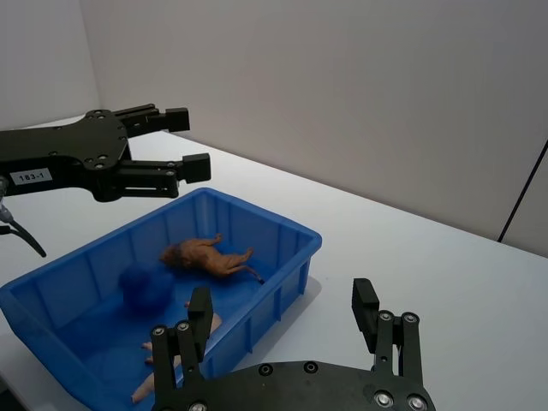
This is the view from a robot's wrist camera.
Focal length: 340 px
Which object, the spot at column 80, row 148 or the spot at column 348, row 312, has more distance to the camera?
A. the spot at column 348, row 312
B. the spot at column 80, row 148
A.
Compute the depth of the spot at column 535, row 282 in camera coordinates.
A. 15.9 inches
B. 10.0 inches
A.
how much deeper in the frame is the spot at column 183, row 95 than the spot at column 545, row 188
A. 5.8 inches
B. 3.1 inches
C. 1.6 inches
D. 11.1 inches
D.
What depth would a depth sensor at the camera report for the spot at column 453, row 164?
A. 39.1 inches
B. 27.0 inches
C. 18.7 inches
C.
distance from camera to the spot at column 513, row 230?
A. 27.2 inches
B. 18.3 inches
B.
